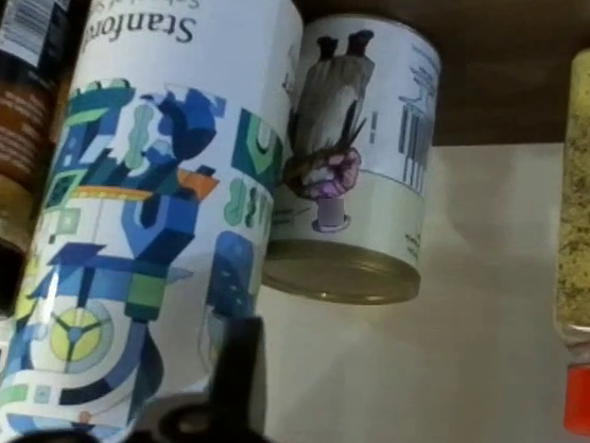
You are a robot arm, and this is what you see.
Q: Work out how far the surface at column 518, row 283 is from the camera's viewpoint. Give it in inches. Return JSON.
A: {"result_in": 19.1}
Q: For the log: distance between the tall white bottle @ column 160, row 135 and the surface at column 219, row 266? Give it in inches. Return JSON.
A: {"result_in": 1.7}
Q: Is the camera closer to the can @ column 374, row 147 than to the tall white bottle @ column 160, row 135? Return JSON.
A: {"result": false}
